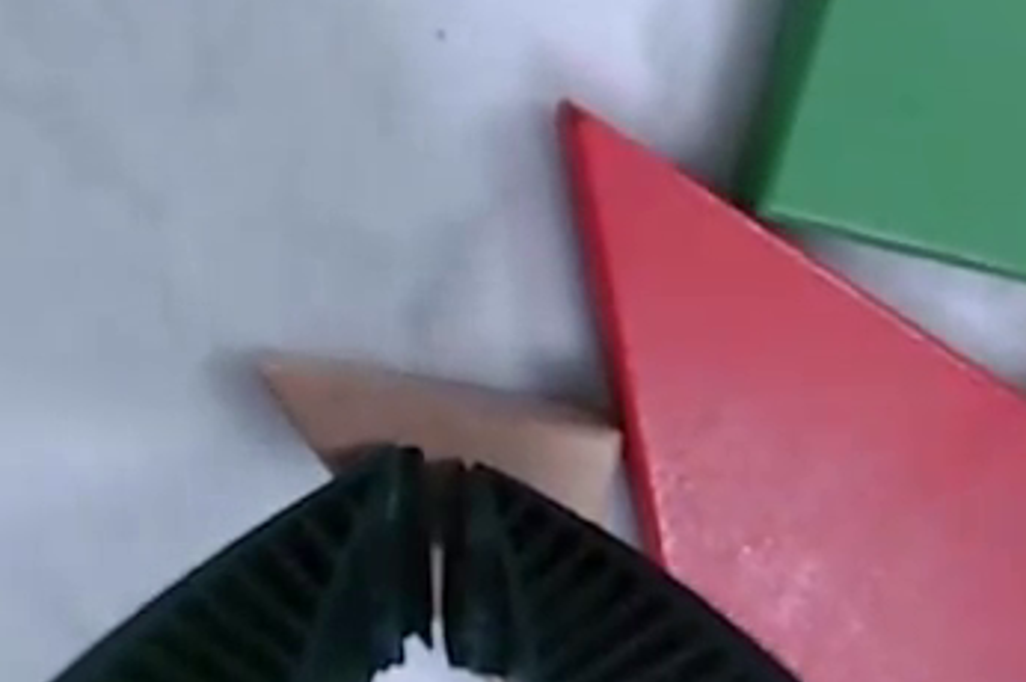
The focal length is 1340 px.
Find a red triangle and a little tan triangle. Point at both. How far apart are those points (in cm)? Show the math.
Red triangle: pixel (888, 517), depth: about 12.7 cm
Little tan triangle: pixel (458, 434), depth: about 12.4 cm
Offset in the image plane: about 4.1 cm
Depth offset = 12.7 - 12.4 = 0.3 cm
Distance = sqrt(offset in the image plane^2 + depth offset^2) = sqrt(4.1^2 + 0.3^2) = 4.1 cm
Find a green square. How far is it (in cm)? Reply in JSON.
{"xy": [991, 51], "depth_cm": 11.4}
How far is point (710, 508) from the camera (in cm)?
12.6
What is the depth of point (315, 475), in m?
0.131
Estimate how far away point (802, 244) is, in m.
0.127
